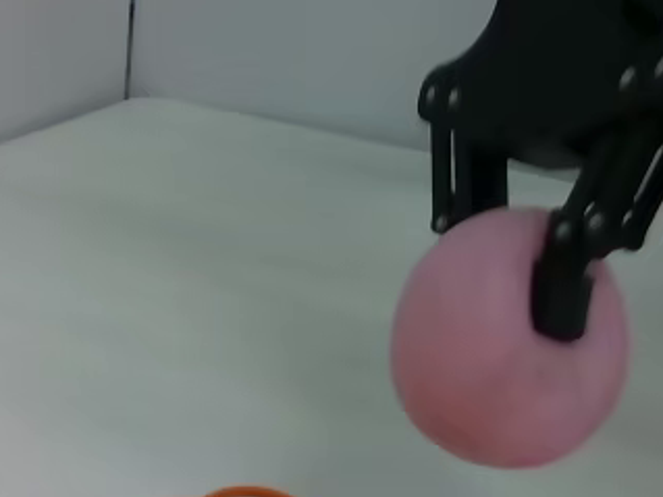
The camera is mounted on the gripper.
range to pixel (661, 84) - 308 millimeters
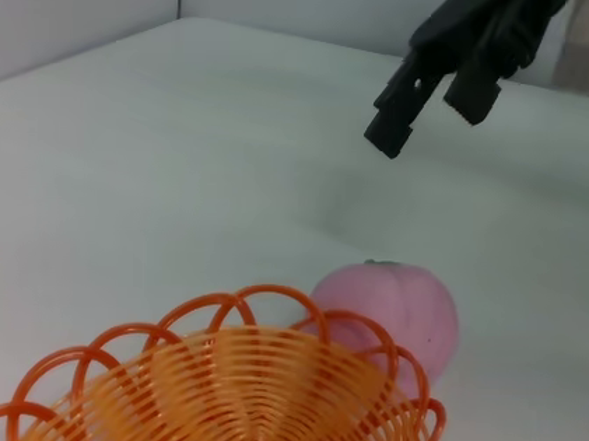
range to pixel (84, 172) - 538 millimeters
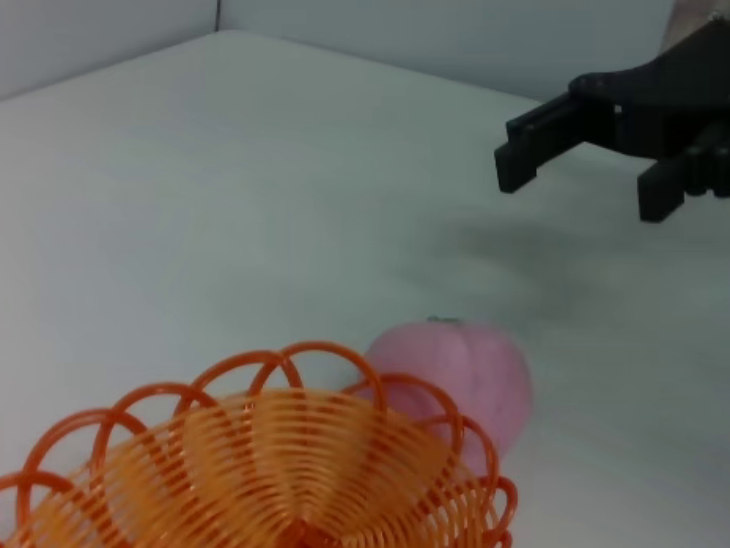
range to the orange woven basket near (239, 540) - 295 millimeters
